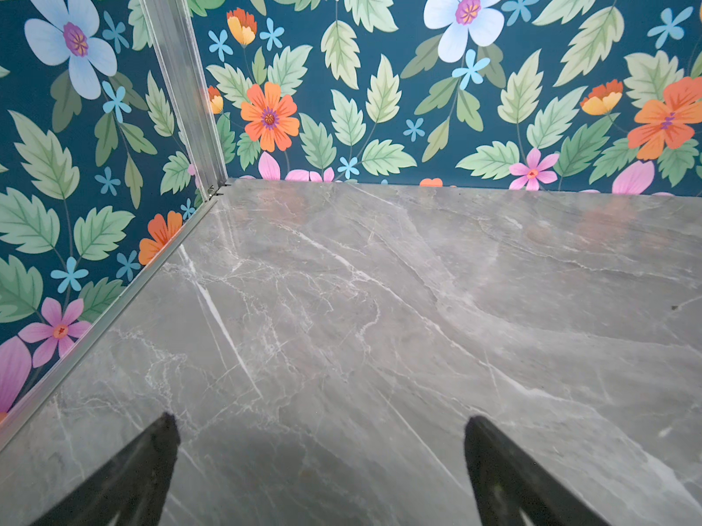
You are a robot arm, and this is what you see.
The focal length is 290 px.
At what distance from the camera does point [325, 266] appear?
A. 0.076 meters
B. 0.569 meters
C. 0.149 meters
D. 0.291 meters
D
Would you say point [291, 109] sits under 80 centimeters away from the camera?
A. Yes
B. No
A
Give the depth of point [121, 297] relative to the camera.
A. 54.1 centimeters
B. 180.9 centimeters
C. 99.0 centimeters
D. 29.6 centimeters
D
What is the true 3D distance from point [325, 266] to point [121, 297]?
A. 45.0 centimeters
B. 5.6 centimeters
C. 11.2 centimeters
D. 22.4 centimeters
D
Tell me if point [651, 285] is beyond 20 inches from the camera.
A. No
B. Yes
A
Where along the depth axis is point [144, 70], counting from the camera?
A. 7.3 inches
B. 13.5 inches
B
